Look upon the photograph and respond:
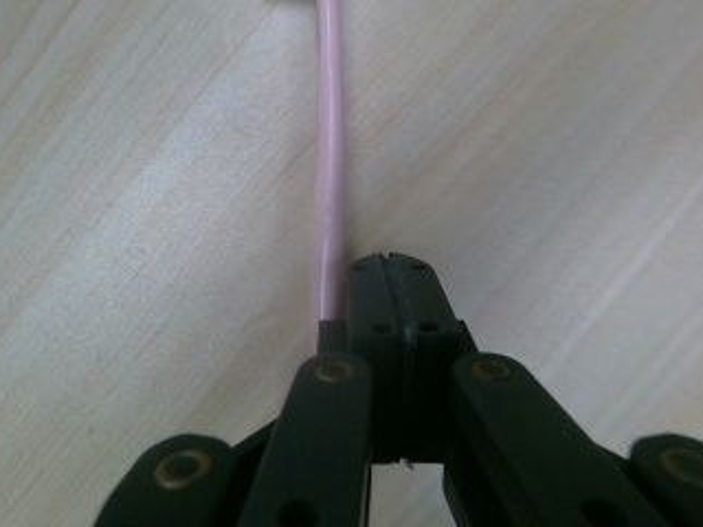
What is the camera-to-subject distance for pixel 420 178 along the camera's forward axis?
11.3 centimetres

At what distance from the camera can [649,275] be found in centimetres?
12.2

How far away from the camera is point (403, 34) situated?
10.8cm

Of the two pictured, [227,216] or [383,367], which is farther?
[227,216]

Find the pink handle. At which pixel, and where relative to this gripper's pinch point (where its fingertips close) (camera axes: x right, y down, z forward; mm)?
[330, 165], offset (-12, -30, -4)

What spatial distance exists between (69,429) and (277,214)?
7.1cm

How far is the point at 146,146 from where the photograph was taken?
10.5cm

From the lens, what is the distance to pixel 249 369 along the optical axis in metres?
0.114

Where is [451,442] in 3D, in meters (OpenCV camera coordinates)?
(0.016, 0.028, 0.075)

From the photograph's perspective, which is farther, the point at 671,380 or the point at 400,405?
the point at 671,380

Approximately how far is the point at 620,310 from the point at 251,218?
0.312ft

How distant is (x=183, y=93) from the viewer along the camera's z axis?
0.342 ft

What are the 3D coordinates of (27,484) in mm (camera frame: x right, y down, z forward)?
(-78, 53, 111)

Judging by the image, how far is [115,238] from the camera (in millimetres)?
107

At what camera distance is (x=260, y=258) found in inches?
4.36

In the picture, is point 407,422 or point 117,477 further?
point 117,477

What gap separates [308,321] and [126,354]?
43 mm

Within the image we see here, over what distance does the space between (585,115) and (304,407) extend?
0.320ft
